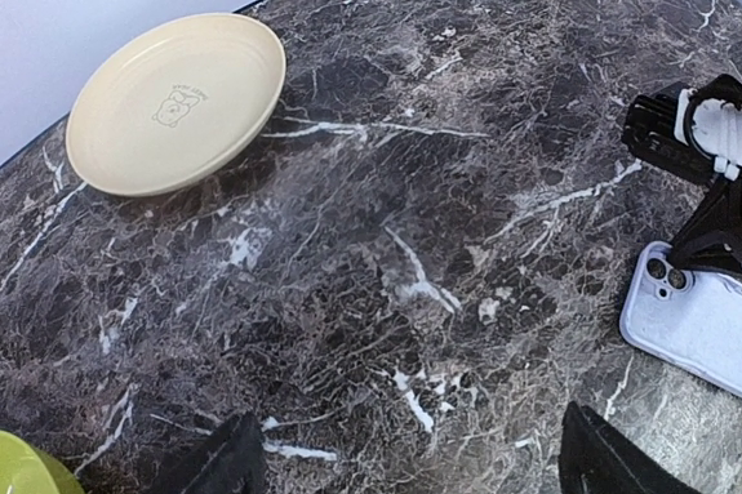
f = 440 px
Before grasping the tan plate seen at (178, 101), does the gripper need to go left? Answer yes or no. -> yes
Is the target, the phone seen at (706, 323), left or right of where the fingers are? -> right
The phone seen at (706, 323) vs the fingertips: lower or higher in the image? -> higher
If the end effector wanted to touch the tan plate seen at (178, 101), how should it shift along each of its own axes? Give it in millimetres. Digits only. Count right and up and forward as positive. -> [-194, 29, 280]
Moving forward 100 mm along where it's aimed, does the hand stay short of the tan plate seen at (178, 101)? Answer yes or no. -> yes
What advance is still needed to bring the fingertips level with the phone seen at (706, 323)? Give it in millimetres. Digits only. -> 129
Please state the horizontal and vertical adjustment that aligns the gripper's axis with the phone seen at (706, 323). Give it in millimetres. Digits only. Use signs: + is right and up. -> [203, -87]
